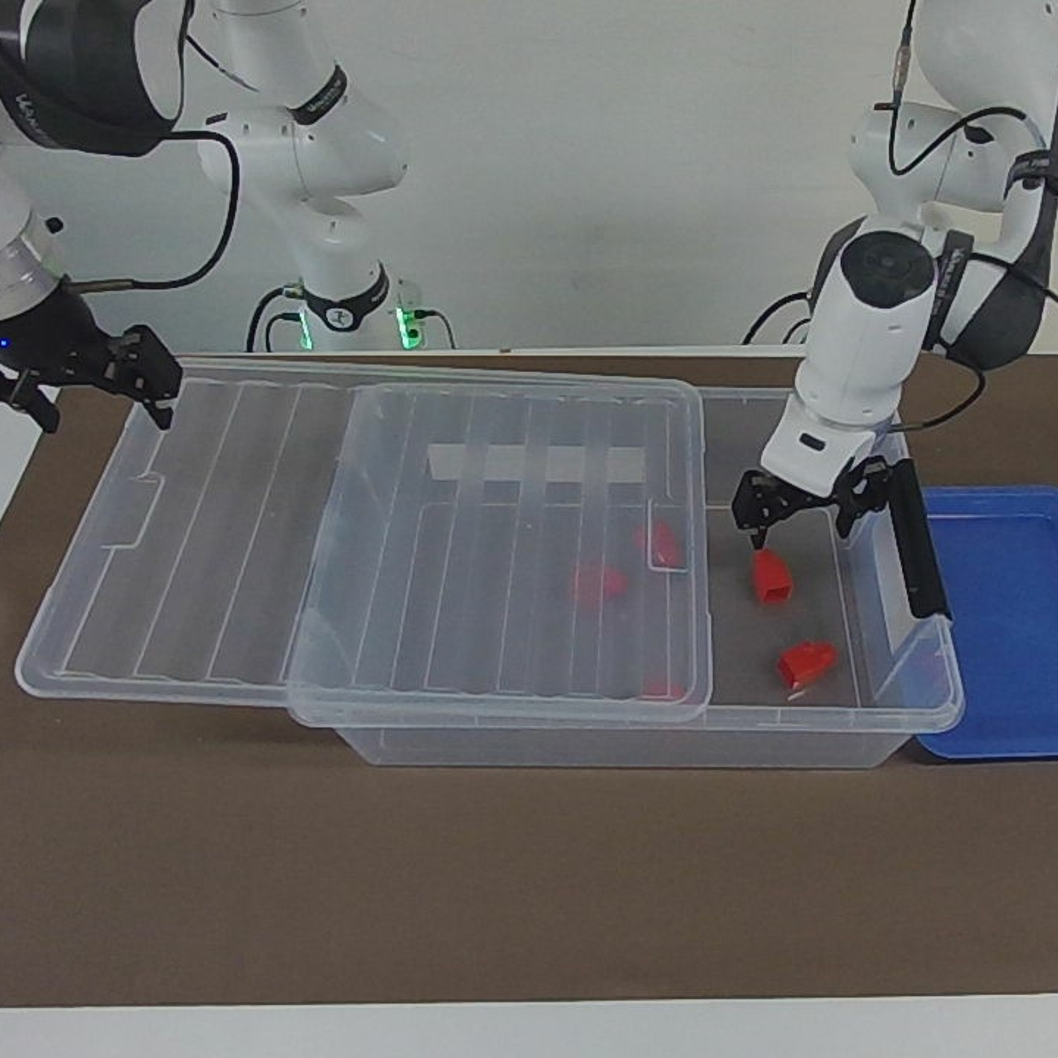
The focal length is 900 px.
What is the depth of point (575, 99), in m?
1.59
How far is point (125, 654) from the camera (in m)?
0.77
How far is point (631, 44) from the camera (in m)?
1.53
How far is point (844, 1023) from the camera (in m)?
0.78
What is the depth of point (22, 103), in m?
0.54
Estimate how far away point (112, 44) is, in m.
0.53
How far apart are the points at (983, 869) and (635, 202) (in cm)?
136.4
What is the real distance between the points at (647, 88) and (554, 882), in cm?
133.6
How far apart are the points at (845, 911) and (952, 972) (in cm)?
10.1
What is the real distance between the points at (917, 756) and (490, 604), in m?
0.46
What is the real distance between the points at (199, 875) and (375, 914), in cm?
17.3
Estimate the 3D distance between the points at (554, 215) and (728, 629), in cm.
109.8
